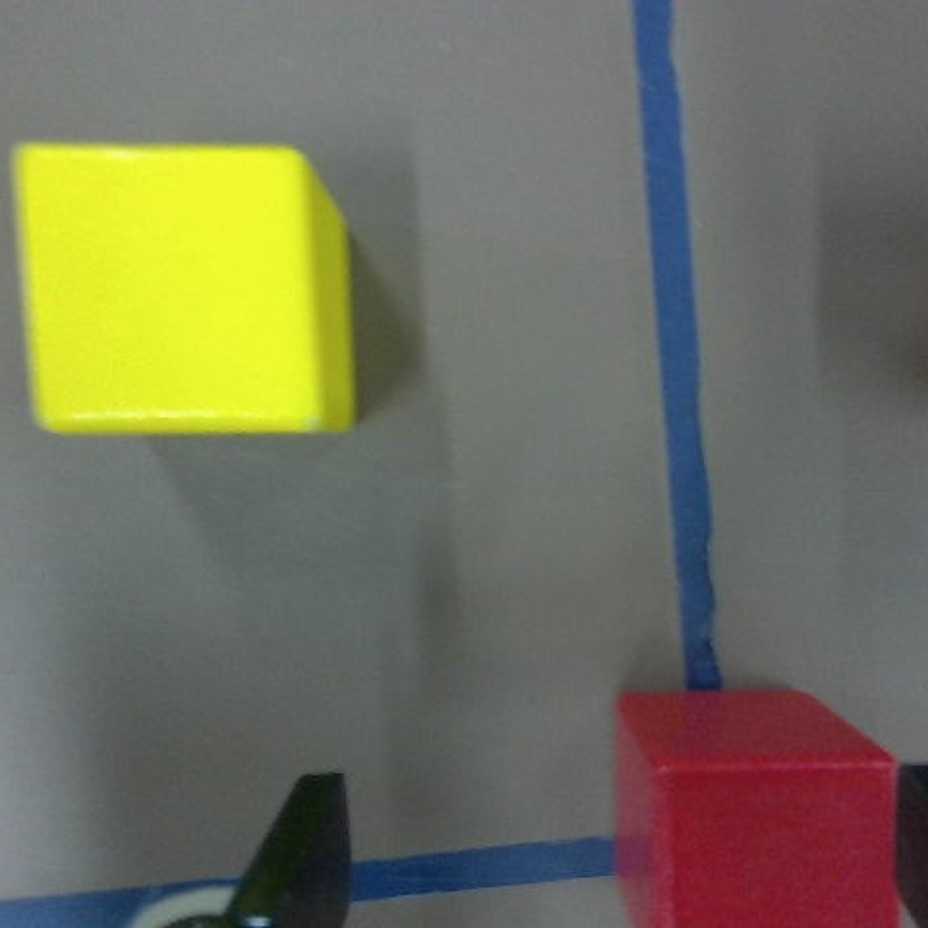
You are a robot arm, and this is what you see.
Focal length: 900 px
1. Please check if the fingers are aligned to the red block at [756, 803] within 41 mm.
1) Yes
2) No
1
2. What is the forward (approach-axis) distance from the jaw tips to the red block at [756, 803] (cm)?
1.2 cm
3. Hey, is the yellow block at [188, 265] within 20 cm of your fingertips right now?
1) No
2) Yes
2
